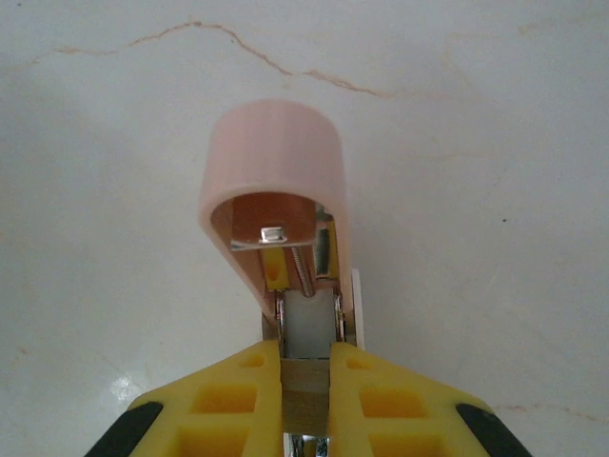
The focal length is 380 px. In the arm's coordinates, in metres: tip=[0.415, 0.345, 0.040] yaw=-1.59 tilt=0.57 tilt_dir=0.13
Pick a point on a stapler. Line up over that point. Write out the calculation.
Stapler: at (276, 143)
Where the gripper would land: (308, 362)
Offset right in the picture ~ 0.000 m
Offset up in the picture ~ 0.041 m
Picture right, in the arm's axes = (cos(yaw), sin(yaw)) = (cos(-1.59), sin(-1.59)) = (-0.019, -1.000)
Picture up, in the arm's axes = (-sin(yaw), cos(yaw)) = (1.000, -0.019)
Move = offset right * picture right + offset up * picture up = 0.000 * (-0.019, -1.000) + 0.041 * (1.000, -0.019) = (0.041, -0.001) m
Goal = tip + move = (0.415, 0.345) + (0.041, -0.001) = (0.456, 0.344) m
Length of the move = sqrt(0.041**2 + (-0.001)**2) = 0.041 m
Already lined up (within 0.02 m)? 0.041 >= 0.02, so no
